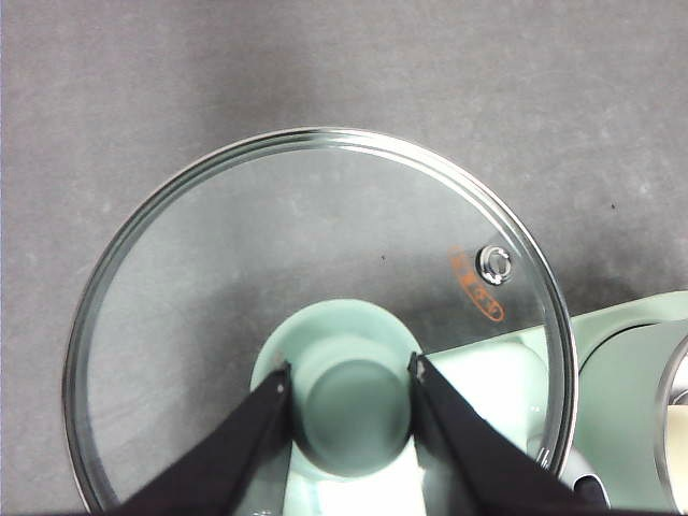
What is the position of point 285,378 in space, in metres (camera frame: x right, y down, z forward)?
(-0.015, 0.027, 0.109)

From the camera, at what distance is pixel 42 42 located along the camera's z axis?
1.333ft

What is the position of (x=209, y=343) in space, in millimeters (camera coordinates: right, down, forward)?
(-109, 65, 372)

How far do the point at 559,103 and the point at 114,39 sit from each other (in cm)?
40.3

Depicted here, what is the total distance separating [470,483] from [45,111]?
442 millimetres

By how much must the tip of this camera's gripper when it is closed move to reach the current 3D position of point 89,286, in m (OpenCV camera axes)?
(-0.077, -0.022, 0.019)

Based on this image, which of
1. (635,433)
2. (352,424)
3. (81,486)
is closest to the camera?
(352,424)

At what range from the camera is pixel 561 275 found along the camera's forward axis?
1.405ft

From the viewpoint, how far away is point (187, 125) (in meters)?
0.409

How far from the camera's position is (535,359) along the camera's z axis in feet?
1.046

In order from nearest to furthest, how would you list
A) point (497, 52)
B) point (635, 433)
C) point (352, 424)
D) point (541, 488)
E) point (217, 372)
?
1. point (541, 488)
2. point (352, 424)
3. point (635, 433)
4. point (217, 372)
5. point (497, 52)

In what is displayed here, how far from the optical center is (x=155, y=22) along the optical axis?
0.425 m

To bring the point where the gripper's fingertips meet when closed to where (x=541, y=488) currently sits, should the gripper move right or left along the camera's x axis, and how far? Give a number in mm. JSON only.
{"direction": "right", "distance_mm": 26}

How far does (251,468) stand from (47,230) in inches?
14.48

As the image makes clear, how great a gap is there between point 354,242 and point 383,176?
2.49 inches

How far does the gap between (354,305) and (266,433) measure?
0.144 feet

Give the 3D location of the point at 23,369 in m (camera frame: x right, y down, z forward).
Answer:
(-0.237, 0.080, 0.352)

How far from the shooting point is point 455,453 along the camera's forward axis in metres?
0.081

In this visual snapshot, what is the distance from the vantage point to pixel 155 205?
0.146 meters

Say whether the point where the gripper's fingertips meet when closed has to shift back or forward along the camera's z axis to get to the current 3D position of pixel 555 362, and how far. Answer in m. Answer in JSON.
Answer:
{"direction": "forward", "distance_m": 0.037}

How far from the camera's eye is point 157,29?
42.4cm

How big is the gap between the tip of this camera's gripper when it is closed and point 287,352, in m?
0.018

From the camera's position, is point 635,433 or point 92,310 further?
point 635,433

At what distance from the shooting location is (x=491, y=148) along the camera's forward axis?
445 millimetres

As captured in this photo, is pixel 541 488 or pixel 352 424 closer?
pixel 541 488

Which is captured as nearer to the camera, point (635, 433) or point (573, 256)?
point (635, 433)

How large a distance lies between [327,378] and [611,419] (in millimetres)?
268
